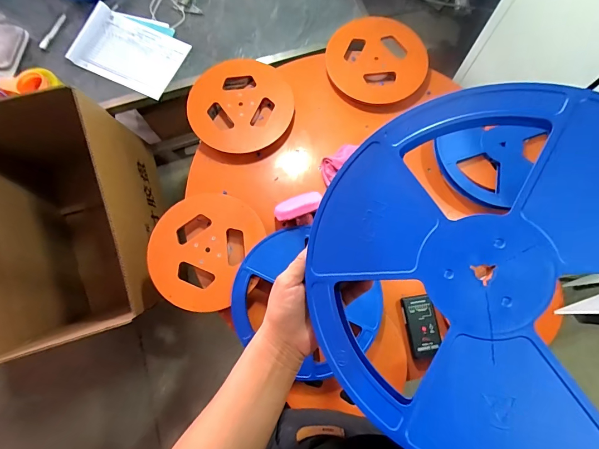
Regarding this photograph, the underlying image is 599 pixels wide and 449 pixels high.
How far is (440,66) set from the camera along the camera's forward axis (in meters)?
1.37

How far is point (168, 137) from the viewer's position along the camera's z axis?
130.3cm

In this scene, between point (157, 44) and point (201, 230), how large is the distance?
0.60 meters

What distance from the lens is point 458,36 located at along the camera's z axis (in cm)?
141.8

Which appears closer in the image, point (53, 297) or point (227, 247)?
point (227, 247)

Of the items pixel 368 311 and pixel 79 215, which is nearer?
pixel 368 311

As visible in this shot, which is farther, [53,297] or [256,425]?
[53,297]

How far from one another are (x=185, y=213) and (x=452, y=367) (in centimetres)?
68.3

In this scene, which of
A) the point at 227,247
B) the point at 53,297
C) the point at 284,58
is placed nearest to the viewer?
the point at 227,247

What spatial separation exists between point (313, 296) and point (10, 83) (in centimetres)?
107.7

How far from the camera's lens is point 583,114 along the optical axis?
0.27 metres

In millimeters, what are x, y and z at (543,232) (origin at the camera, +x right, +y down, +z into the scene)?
(198, 6, 275)

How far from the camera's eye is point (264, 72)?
90.6 centimetres

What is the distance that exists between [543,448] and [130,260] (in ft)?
2.65

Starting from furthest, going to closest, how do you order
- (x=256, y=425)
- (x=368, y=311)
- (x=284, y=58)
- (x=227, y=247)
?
(x=284, y=58)
(x=227, y=247)
(x=368, y=311)
(x=256, y=425)

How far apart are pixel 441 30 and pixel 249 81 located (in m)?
1.02

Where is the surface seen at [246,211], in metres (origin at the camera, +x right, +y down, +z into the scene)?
(-0.129, -0.030, 0.832)

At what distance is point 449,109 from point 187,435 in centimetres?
40.3

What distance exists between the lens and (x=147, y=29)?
1018 millimetres

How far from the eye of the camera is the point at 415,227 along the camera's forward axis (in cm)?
32.1

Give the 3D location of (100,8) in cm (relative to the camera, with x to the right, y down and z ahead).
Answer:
(-58.1, -63.3, 101.2)

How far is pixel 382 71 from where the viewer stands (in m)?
0.92

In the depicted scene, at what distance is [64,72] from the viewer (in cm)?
99.1
